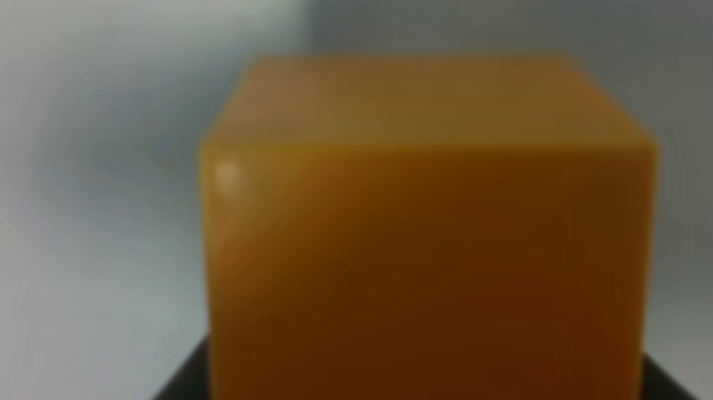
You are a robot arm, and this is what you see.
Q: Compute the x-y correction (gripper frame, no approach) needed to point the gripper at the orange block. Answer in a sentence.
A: Move 0.2 cm to the right and 3.3 cm up to align with the orange block.
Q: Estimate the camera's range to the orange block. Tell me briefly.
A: Roughly 8.6 cm.
